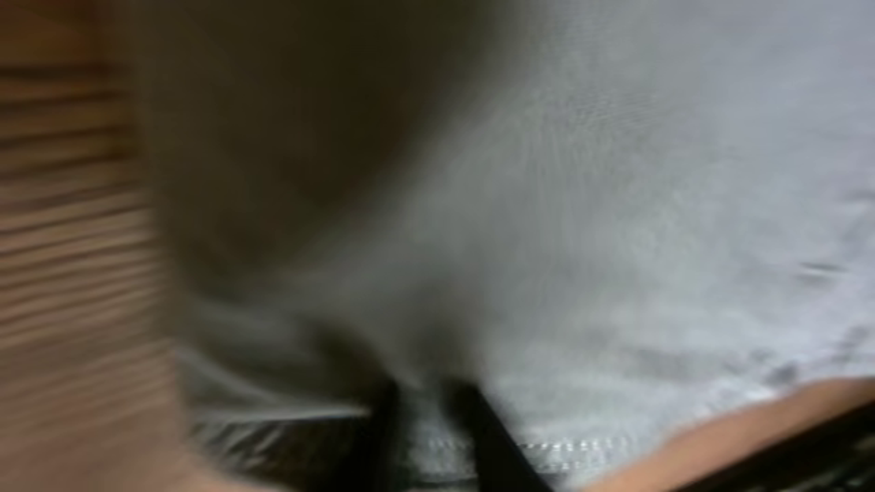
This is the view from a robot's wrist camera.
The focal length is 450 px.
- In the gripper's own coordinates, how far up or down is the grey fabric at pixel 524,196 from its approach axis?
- Up: 1.3 inches.
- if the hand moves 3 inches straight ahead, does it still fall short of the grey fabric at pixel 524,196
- Nope.
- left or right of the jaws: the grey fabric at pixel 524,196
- Right.
